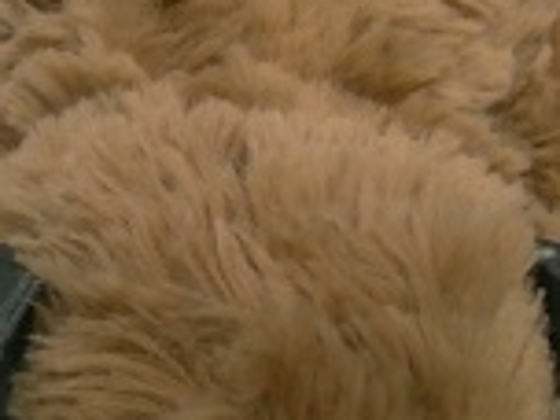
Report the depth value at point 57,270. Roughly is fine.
Approx. 9 cm
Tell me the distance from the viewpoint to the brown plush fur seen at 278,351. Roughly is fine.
Approx. 8 cm
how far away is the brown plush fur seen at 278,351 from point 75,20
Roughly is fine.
Approx. 8 cm
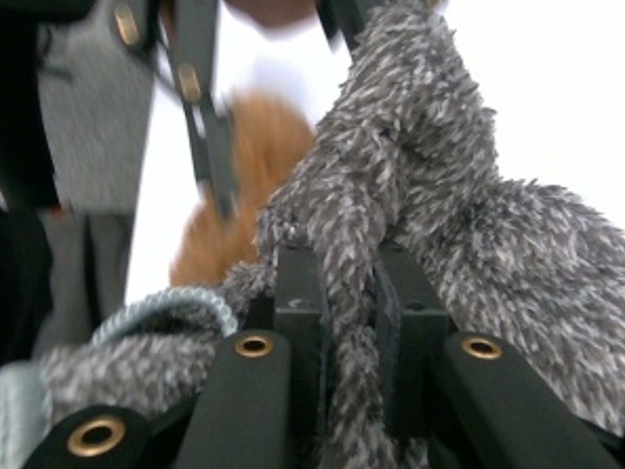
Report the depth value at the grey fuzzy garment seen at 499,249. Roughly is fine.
Approx. 10 cm
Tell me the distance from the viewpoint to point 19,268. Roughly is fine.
Approx. 32 cm
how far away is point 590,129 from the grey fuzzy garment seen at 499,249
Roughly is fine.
Approx. 27 cm
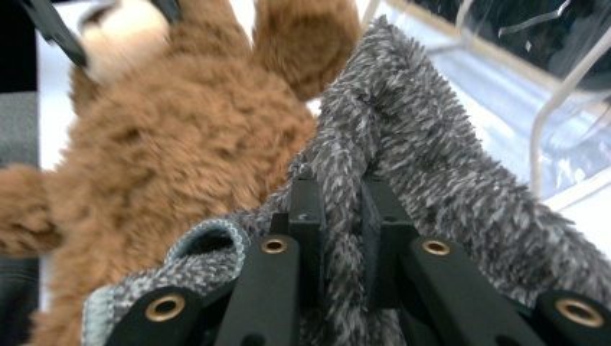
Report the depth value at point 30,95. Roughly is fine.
Approx. 139 cm
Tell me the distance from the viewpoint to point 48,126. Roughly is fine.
Approx. 28 cm
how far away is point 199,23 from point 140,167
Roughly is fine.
Approx. 13 cm
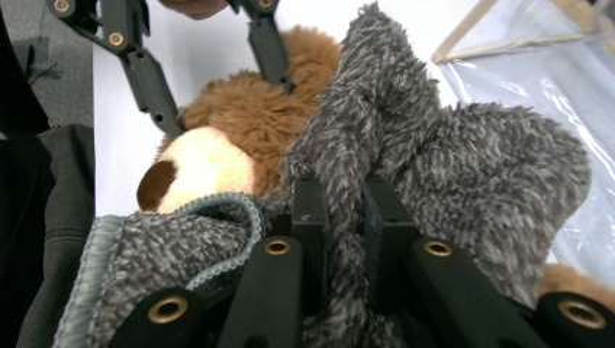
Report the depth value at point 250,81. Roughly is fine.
Approx. 15 cm
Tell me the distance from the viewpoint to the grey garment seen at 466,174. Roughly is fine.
Approx. 9 cm
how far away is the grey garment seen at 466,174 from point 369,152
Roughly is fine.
Approx. 3 cm
